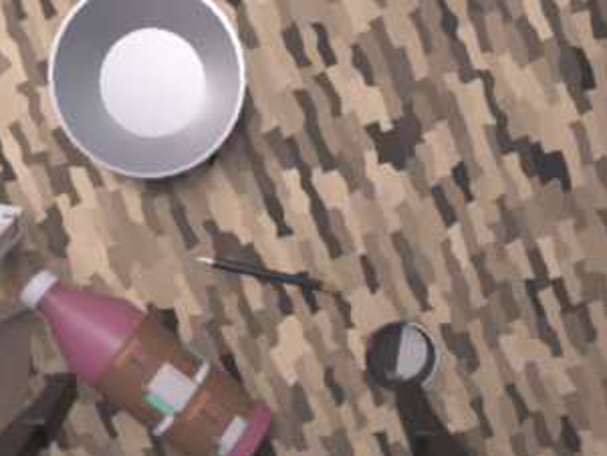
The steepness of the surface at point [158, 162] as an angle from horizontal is 38°.
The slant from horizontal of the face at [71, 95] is 39°.
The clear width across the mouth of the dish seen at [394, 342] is 0.05m.
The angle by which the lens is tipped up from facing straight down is 6°.
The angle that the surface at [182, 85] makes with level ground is 0°.
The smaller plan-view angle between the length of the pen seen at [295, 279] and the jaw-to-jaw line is 11°.
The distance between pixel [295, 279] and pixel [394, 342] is 0.10m.
